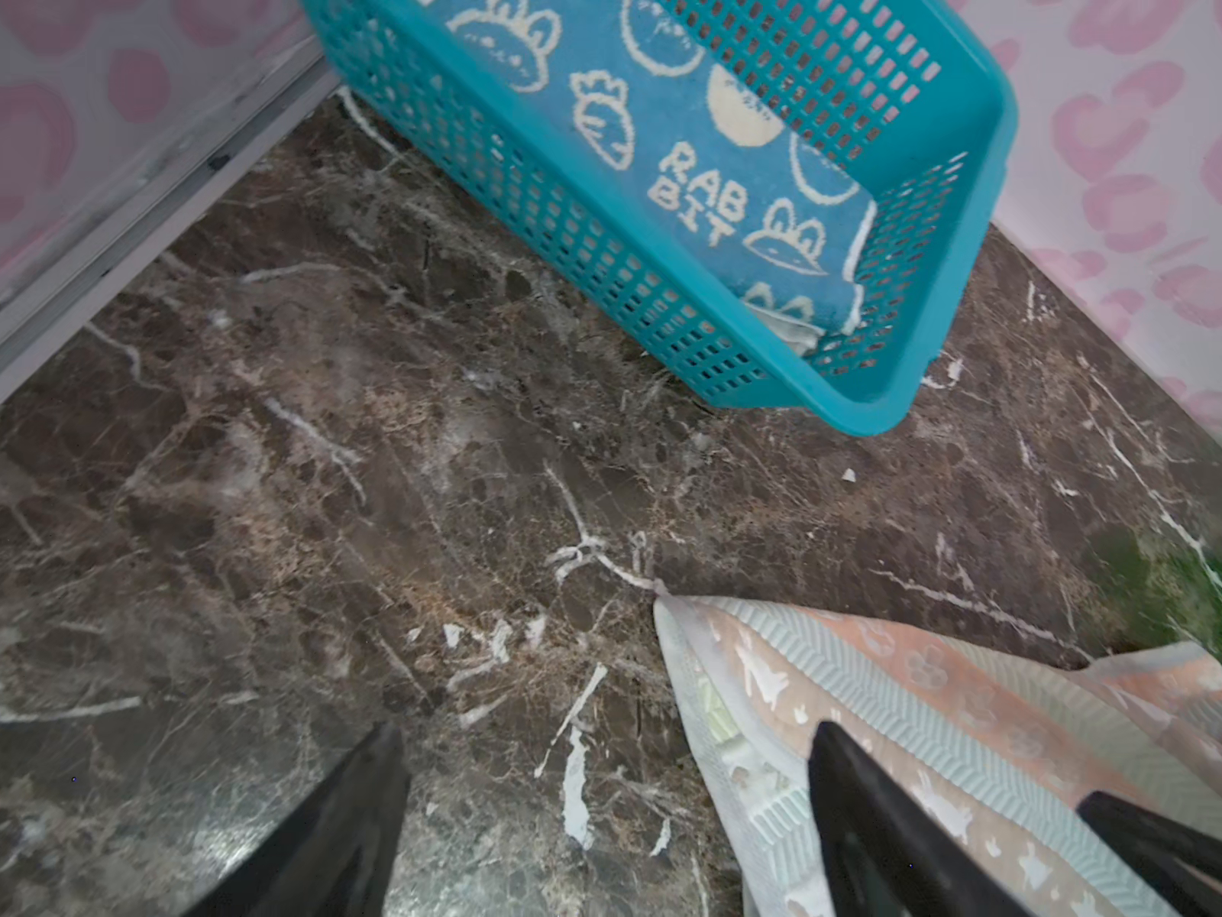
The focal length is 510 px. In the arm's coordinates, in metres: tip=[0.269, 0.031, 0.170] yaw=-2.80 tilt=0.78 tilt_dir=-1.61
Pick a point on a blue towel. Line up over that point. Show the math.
Blue towel: pixel (609, 68)
Spot straight below the gripper: (477, 658)
Offset right in the picture ≈ 0.046 m
Offset up in the picture ≈ 0.281 m
Picture right, in the arm's axes = (cos(yaw), sin(yaw)) = (cos(-2.80), sin(-2.80)) = (-0.942, -0.335)
Picture up, in the arm's axes = (-sin(yaw), cos(yaw)) = (0.335, -0.942)
Move = offset right * picture right + offset up * picture up = 0.046 * (-0.942, -0.335) + 0.281 * (0.335, -0.942) = (0.051, -0.280) m
New position = tip + move = (0.269, 0.031) + (0.051, -0.280) = (0.320, -0.249) m
Length of the move = sqrt(0.051^2 + (-0.280)^2) = 0.285 m
Already lined up (within 0.02 m)? 0.285 >= 0.02, so no
